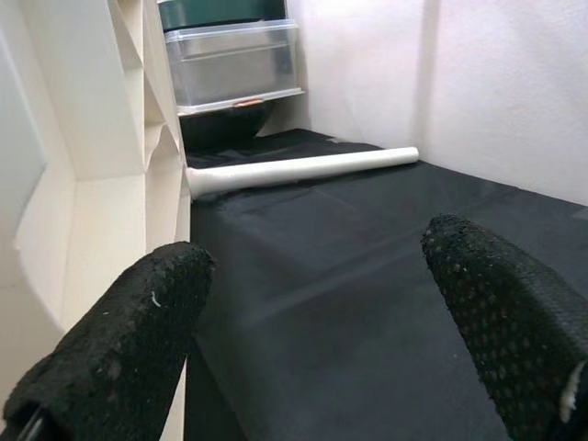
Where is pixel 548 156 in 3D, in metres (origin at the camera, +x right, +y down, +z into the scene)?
(0.342, -0.083, 0.503)

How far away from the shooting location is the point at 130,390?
0.202 feet

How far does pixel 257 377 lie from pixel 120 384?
0.219 m

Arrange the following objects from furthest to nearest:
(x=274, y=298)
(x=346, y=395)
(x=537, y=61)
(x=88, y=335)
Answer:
(x=537, y=61), (x=274, y=298), (x=346, y=395), (x=88, y=335)

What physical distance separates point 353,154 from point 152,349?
0.636 meters

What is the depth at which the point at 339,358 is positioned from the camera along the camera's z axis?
27.3 cm

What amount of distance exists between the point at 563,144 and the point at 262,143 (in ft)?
1.934

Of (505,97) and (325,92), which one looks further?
(325,92)

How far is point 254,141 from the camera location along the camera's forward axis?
90.2 cm

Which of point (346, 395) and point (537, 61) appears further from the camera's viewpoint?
point (537, 61)

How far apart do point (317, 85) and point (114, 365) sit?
865 mm

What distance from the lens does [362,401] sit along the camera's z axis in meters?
0.239

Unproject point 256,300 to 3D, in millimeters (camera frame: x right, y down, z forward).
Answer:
(-37, 77, 345)

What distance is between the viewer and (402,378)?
0.253 m

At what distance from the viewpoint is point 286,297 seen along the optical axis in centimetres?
34.9

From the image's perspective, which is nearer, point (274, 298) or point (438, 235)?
point (438, 235)

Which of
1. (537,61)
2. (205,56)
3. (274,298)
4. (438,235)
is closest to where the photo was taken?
(438,235)

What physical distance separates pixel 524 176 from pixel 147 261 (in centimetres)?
58.5

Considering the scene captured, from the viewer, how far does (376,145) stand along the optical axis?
0.773 metres

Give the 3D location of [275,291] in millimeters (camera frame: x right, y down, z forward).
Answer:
(-21, 70, 358)

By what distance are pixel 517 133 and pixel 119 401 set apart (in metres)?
0.604

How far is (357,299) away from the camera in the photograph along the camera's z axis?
1.107 feet

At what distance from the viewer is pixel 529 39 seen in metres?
0.490
